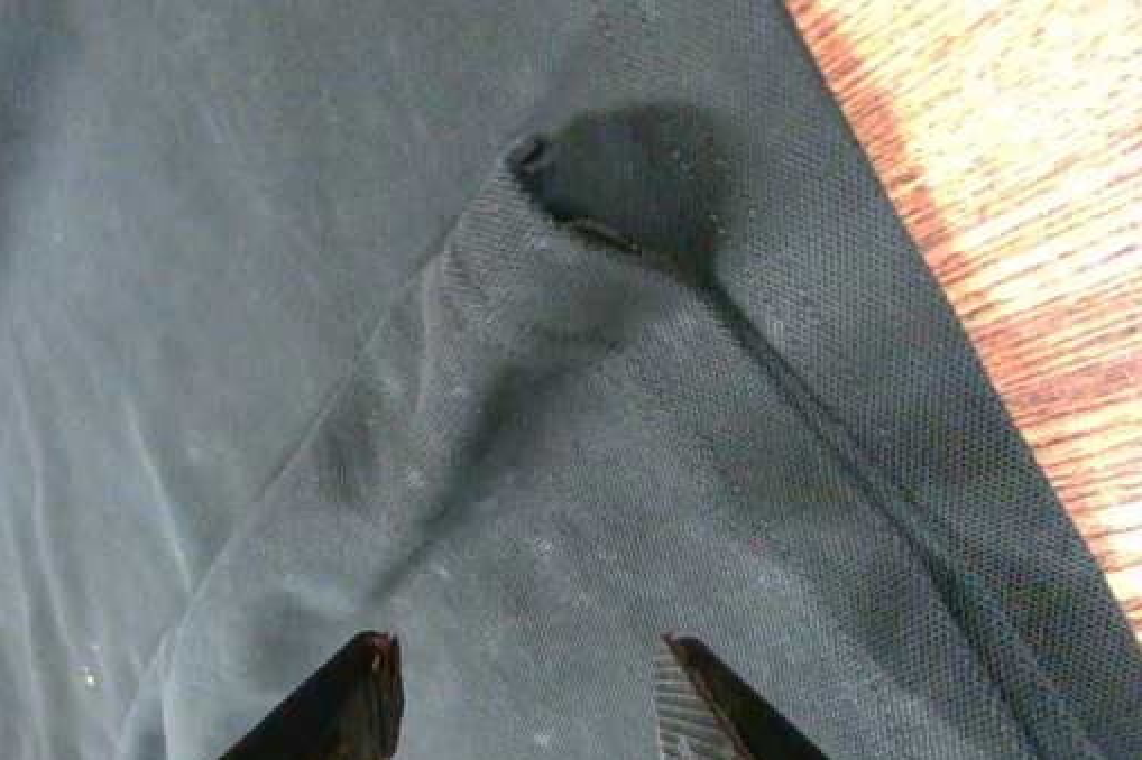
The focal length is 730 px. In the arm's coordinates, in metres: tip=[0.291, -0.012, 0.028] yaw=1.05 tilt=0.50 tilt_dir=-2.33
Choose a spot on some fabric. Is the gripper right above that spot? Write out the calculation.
Fabric: pixel (268, 400)
Going straight down, the gripper lands at: (635, 537)
Gap right in the picture ≈ -0.090 m
Gap up in the picture ≈ 0.012 m
Picture right, in the arm's axes = (cos(yaw), sin(yaw)) = (cos(1.05), sin(1.05)) = (0.498, 0.867)
Picture up, in the arm's axes = (-sin(yaw), cos(yaw)) = (-0.867, 0.498)
Move = gap right × picture right + gap up × picture up = -0.090 × (0.498, 0.867) + 0.012 × (-0.867, 0.498) = (-0.055, -0.072) m
New position = tip + move = (0.291, -0.012) + (-0.055, -0.072) = (0.236, -0.084) m
Distance to move = √((-0.055)² + (-0.072)²) = 0.091 m
Lined up (within 0.02 m)? 0.091 ≥ 0.02, so no
